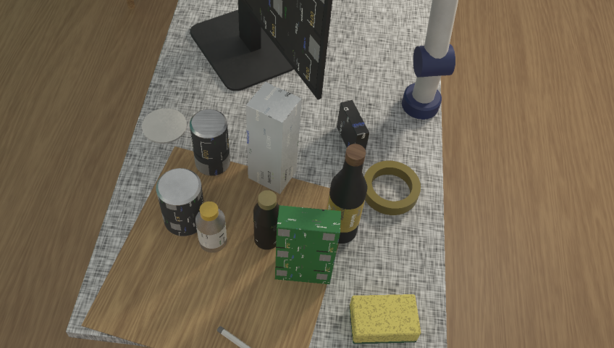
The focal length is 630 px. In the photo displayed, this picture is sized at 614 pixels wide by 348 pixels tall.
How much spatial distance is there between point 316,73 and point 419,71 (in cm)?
22.9

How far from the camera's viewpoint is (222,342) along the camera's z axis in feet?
3.300

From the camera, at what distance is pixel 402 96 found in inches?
52.61

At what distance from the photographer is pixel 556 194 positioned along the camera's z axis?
7.113 ft

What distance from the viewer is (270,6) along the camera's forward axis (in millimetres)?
1150

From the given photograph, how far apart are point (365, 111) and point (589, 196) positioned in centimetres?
123.1

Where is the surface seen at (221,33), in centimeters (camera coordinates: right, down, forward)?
(-18.9, -31.1, 139.9)

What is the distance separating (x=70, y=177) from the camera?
2095mm

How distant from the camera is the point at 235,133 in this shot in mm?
1253

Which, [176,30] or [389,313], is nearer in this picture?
[389,313]

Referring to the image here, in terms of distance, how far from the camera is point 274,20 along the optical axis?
1.160 metres

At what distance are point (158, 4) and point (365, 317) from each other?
1.978 meters

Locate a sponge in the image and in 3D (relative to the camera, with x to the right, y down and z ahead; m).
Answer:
(384,319), at (0.124, 0.231, 1.006)

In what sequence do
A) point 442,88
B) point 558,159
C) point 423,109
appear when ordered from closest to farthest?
point 423,109 → point 558,159 → point 442,88

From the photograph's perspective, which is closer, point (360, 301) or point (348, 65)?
point (360, 301)

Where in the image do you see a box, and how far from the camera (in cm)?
[273,136], 104.6 cm

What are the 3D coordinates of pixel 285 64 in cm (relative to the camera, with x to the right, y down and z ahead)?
(-4.6, -23.4, 135.6)

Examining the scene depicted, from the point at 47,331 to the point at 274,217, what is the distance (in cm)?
109.3

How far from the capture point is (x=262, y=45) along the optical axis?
4.546 ft
